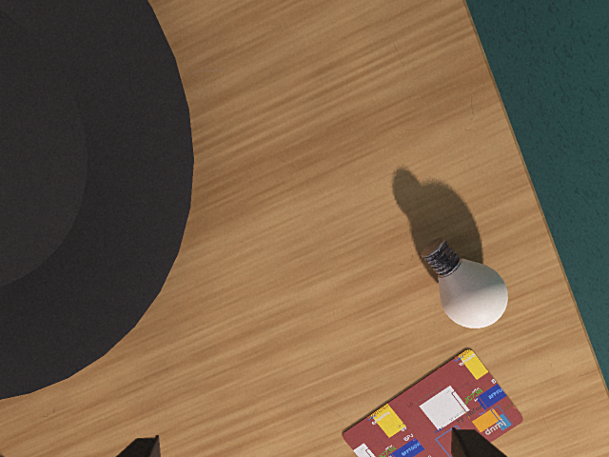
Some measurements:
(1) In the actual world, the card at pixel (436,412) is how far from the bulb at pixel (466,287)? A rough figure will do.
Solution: Roughly 0.09 metres.
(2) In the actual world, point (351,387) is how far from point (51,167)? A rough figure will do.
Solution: Roughly 0.19 metres.
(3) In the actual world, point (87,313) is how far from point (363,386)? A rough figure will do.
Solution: Roughly 0.15 metres.
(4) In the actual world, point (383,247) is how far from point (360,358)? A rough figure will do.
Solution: Roughly 0.06 metres.
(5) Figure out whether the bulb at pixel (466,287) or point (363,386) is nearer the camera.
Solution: The bulb at pixel (466,287).
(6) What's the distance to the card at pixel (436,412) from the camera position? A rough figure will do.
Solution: Roughly 0.29 metres.
